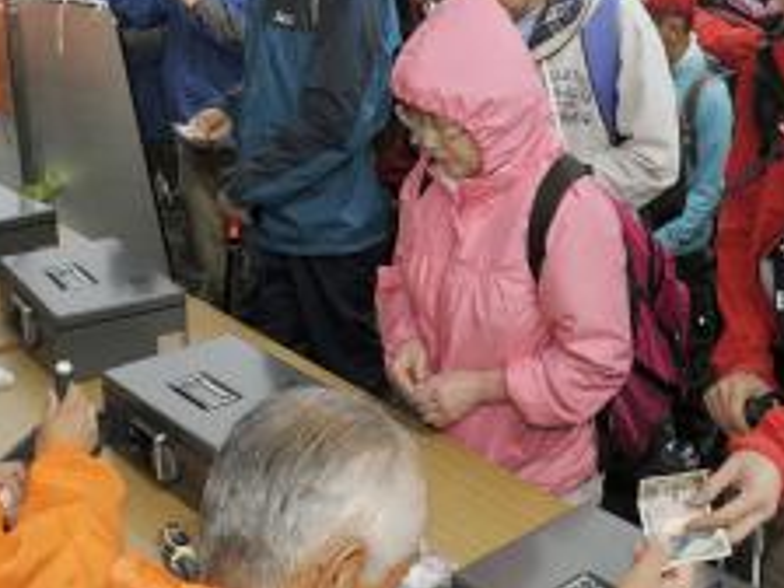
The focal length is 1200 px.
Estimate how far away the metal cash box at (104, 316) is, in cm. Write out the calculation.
Edges: (3, 306), (186, 306)
True size: about 37.8 cm
Size in pixels = 186 - 3 = 183 px
Distance = focal length * true size / size in pixels = 1200 * 37.8 / 183 = 247.9 cm
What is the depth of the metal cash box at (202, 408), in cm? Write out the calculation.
Edges: (247, 339), (129, 461)
True size: about 28.9 cm
Size in pixels = sqrt((247 - 129)^2 + (461 - 339)^2) = 170 px
Distance = focal length * true size / size in pixels = 1200 * 28.9 / 170 = 204.0 cm
